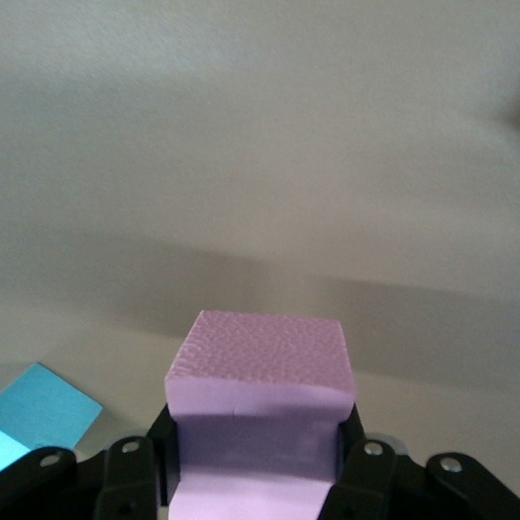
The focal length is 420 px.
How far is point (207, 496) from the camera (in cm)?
13.5
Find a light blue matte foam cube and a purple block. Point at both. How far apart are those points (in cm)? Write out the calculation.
Light blue matte foam cube: at (39, 411), depth: about 28.8 cm
Purple block: at (260, 389), depth: about 12.5 cm
Gap across the image: about 17.7 cm
Depth gap = 28.8 - 12.5 = 16.3 cm
Straight-line distance = sqrt(gap across the image^2 + depth gap^2) = sqrt(17.7^2 + 16.3^2) = 24.1 cm
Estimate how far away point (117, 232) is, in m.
0.268
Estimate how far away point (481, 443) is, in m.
0.294
